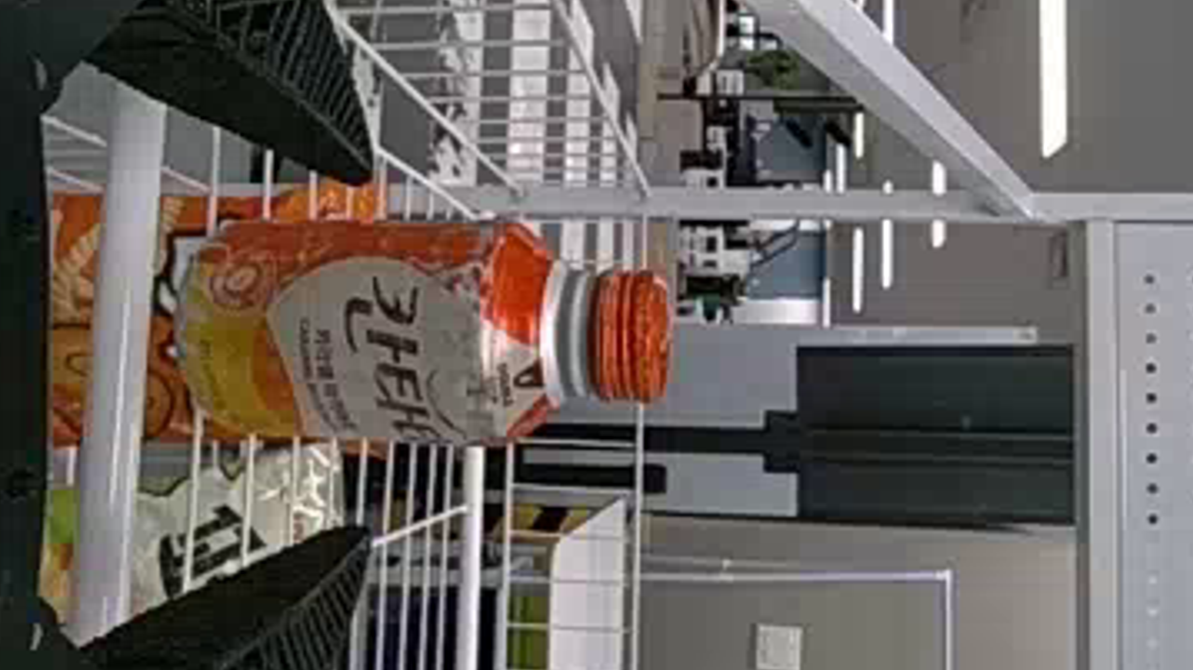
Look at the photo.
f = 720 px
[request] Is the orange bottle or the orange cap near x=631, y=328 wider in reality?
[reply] The orange bottle.
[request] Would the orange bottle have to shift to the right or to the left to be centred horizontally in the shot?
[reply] Right.
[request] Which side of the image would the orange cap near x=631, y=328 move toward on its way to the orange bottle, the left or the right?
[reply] Left.
